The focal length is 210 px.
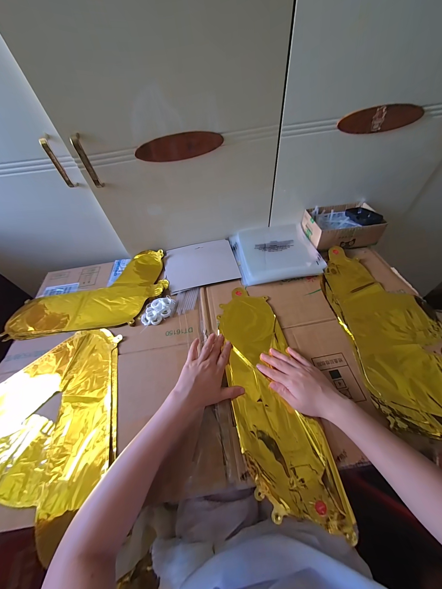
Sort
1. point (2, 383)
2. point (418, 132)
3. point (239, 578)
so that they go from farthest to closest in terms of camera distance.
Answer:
point (418, 132), point (2, 383), point (239, 578)

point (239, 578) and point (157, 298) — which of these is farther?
point (157, 298)

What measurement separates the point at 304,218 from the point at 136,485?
0.715 meters

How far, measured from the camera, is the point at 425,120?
558mm

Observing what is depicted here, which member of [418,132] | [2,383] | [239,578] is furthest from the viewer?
[418,132]

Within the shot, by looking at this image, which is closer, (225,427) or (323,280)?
(225,427)

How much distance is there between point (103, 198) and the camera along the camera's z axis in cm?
53.4

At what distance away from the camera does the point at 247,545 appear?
37.2 centimetres

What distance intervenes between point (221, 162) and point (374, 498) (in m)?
0.950

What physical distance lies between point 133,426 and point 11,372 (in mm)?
323

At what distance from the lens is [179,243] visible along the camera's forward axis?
0.723m

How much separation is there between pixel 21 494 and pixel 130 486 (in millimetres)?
226

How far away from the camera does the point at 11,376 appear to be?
1.483 feet

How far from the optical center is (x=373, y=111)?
46.5cm

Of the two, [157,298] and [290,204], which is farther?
[290,204]

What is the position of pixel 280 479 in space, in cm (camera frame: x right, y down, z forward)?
(9.3, 29.0, 32.7)

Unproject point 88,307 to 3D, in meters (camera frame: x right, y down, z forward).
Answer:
(-0.355, 0.033, 0.557)

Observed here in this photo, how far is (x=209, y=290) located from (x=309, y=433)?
1.212 feet

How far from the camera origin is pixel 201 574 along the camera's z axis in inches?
13.55

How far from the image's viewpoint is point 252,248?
62.9 centimetres

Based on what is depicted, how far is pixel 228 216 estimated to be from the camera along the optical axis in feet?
2.309

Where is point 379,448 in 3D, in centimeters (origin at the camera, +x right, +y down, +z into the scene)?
(23.2, 22.6, 30.5)

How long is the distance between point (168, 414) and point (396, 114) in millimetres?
817
